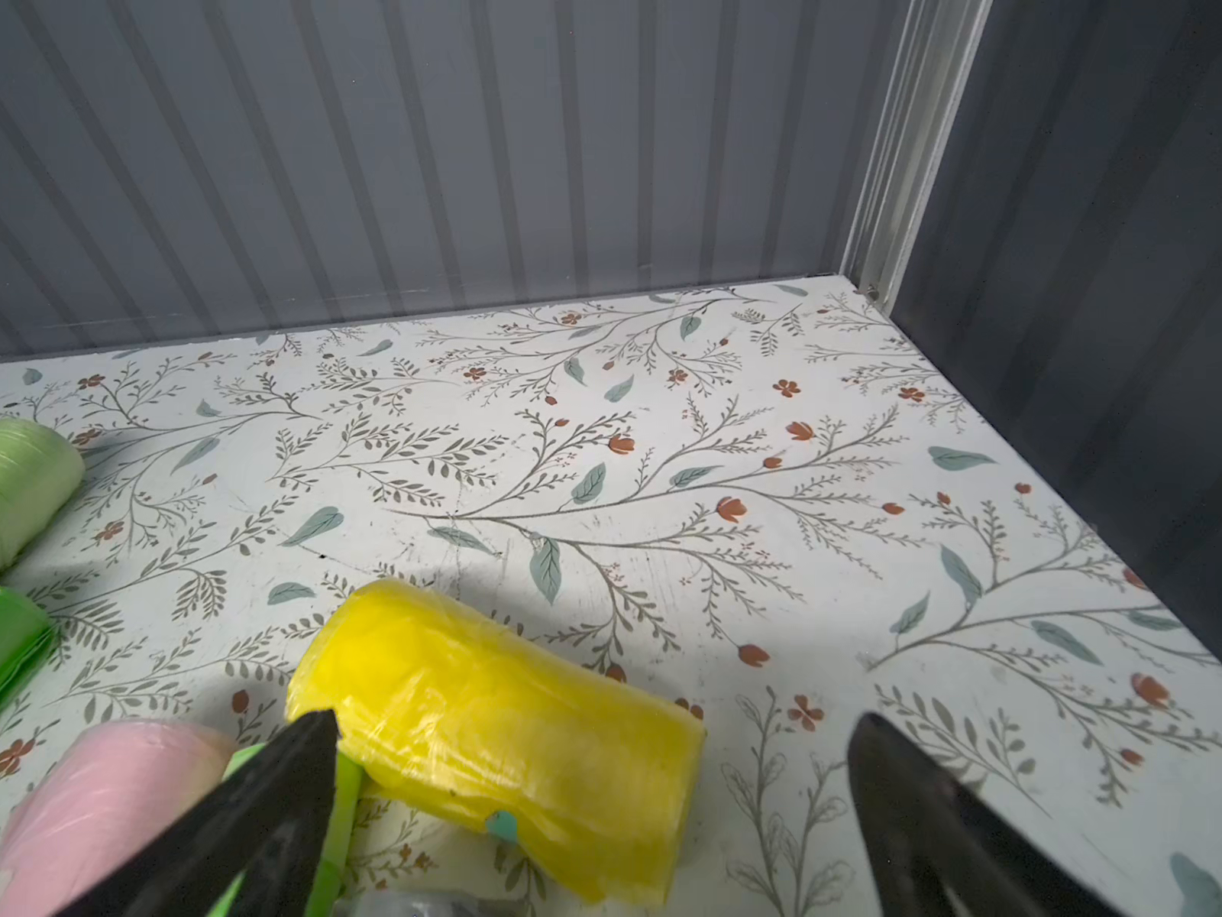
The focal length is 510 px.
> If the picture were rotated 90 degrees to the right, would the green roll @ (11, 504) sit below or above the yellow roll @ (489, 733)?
Above
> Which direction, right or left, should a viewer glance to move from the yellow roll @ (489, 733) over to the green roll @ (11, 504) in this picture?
Left
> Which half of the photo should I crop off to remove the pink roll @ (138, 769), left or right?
Left
